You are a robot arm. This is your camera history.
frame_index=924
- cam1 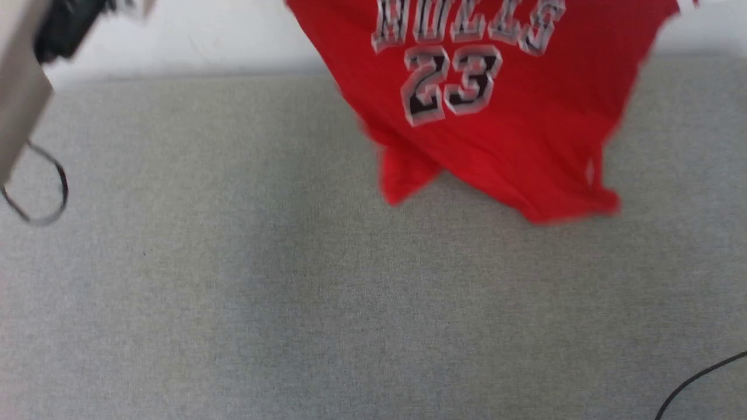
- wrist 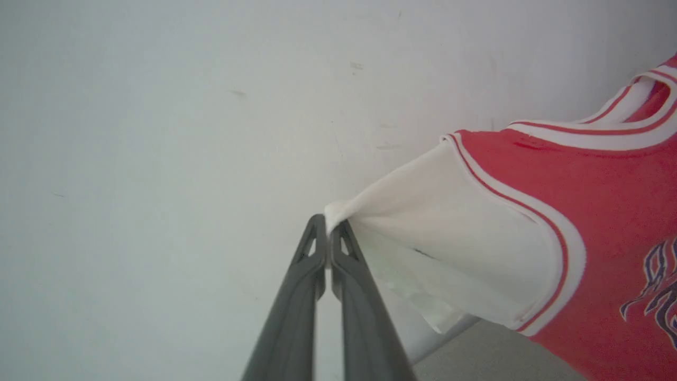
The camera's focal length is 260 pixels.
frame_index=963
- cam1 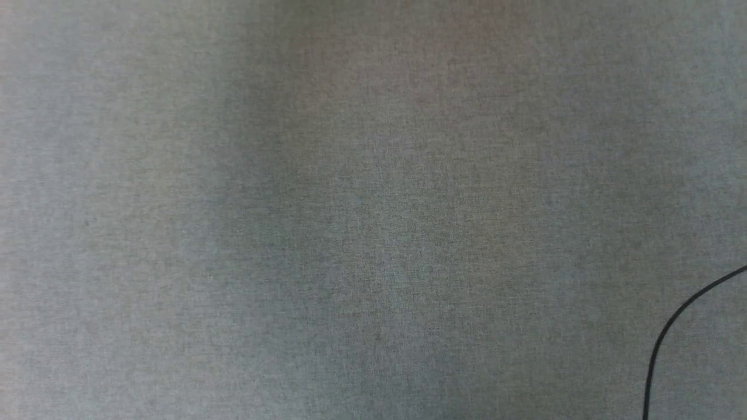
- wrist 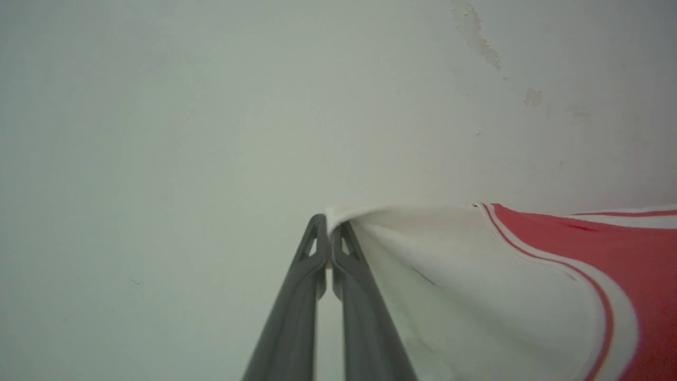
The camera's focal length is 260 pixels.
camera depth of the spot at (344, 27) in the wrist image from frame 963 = 11.7 in
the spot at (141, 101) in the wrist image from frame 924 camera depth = 10.3 in
